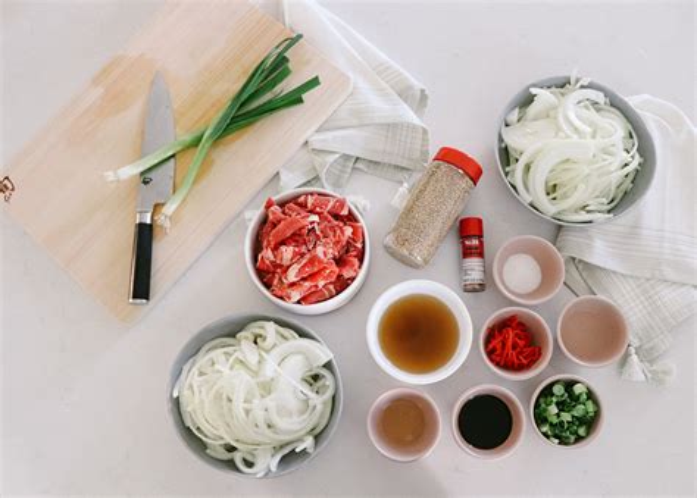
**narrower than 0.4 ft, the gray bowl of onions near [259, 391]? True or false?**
false

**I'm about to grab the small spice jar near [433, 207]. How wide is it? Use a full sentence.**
The breadth of the small spice jar near [433, 207] is about 0.2 ft.

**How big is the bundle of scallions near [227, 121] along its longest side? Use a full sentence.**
The estimate for the length of the bundle of scallions near [227, 121] is 1.1 ft.

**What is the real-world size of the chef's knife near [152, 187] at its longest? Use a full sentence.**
Measured end to end, the chef's knife near [152, 187] is approximately 1.0 ft.

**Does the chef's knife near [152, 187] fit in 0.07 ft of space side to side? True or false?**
false

